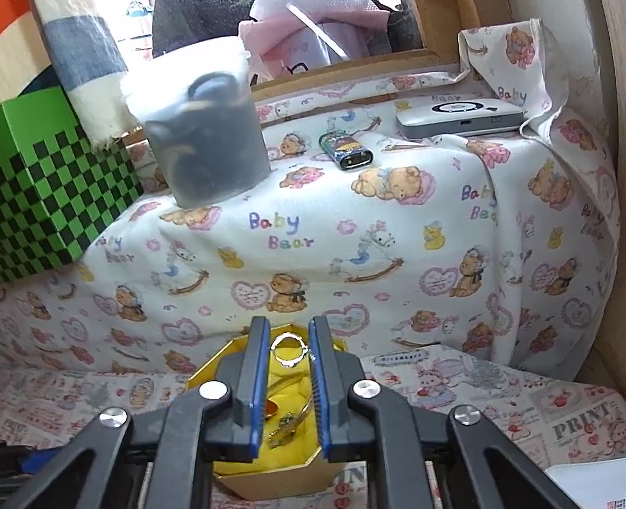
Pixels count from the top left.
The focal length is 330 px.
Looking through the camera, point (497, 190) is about 17.1 centimetres away.
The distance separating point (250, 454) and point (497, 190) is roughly 18.2 centimetres.
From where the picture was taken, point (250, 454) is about 6.4 centimetres away.
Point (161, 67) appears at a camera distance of 15.9 centimetres.
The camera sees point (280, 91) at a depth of 29.6 centimetres.
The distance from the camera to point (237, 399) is 7.4 centimetres.
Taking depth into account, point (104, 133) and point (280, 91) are 17.2 centimetres apart.
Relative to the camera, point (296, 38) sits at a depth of 30.6 centimetres.
